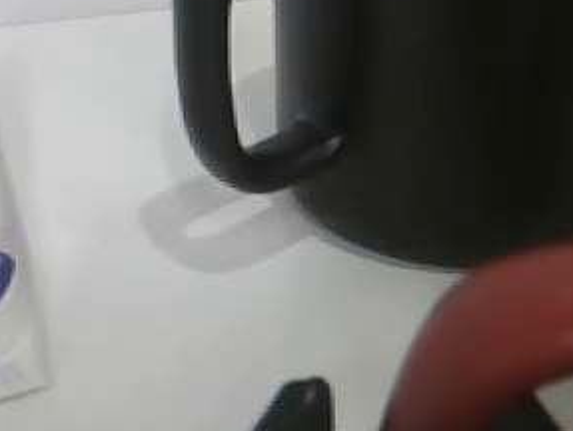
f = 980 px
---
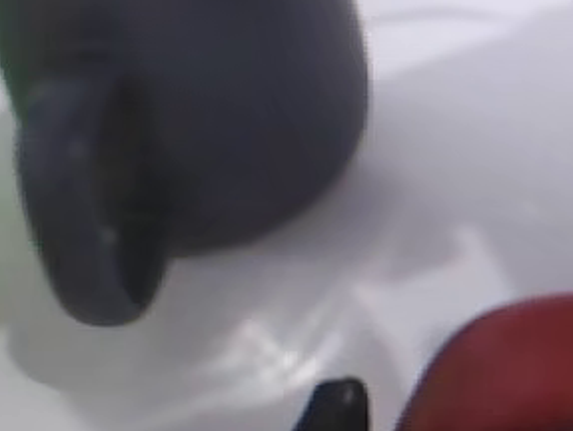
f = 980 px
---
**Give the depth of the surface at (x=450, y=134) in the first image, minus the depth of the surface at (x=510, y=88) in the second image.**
-8.1 cm

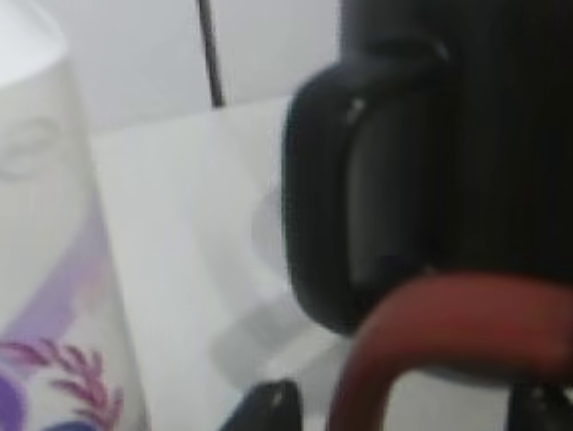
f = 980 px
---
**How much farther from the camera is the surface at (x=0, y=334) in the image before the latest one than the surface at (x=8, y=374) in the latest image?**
10.5 cm

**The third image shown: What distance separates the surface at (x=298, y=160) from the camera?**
16.6 cm

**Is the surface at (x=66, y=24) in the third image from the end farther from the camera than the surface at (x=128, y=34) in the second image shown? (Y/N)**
Y

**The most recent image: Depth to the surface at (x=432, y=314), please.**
11.1 cm

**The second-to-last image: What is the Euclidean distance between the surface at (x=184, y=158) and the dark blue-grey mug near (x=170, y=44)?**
2.8 cm

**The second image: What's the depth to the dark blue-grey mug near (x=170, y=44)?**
20.1 cm

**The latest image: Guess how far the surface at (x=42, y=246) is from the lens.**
13.5 cm

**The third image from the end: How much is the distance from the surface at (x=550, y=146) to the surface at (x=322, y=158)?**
4.6 cm

